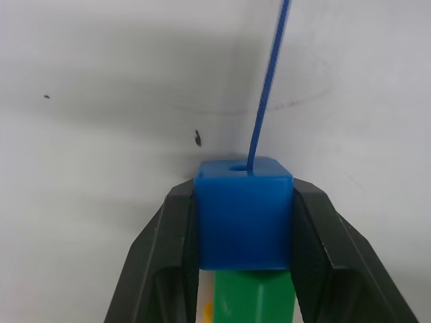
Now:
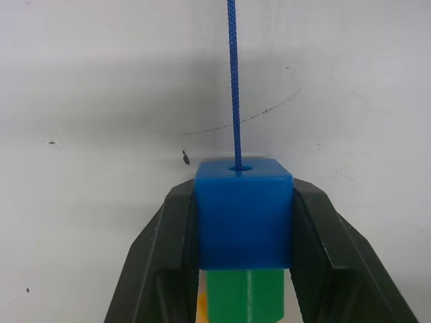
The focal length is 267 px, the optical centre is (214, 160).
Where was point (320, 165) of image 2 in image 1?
[329, 169]
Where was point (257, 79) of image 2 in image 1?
[284, 69]
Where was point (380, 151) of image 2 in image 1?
[389, 165]
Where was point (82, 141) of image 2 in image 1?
[78, 101]
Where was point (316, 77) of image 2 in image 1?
[345, 78]
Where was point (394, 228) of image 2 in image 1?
[385, 241]
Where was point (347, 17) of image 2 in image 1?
[389, 22]
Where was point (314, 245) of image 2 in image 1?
on the gripper
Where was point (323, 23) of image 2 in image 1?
[364, 24]
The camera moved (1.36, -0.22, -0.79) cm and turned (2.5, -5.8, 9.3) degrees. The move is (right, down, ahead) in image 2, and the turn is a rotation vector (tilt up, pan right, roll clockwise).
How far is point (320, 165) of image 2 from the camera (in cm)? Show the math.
In image 1: (329, 169)
Lens distortion: small
Corrected for the turn = (329, 169) rotated by (-2.5, 5.8, -9.3) degrees = (364, 159)
Parallax in x = 364 - 320 = 44 px
Pixels from centre = 364 - 214 = 150 px
Depth = (focal length × move right - pixels from centre × move ahead) / parallax = (267 × 1.36 - 150 × (-0.79)) / 44 = (363.12 - (-118.5)) / 44 = 481.62 / 44 = 10.9 cm
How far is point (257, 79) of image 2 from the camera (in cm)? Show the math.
In image 1: (284, 69)
Lens distortion: small
Corrected for the turn = (284, 69) rotated by (-2.5, 5.8, -9.3) degrees = (297, 67)
Parallax in x = 297 - 257 = 40 px
Pixels from centre = 297 - 214 = 83 px
Depth = (focal length × move right - pixels from centre × move ahead) / parallax = (267 × 1.36 - 83 × (-0.79)) / 40 = (363.12 - (-65.57)) / 40 = 428.69 / 40 = 10.7 cm
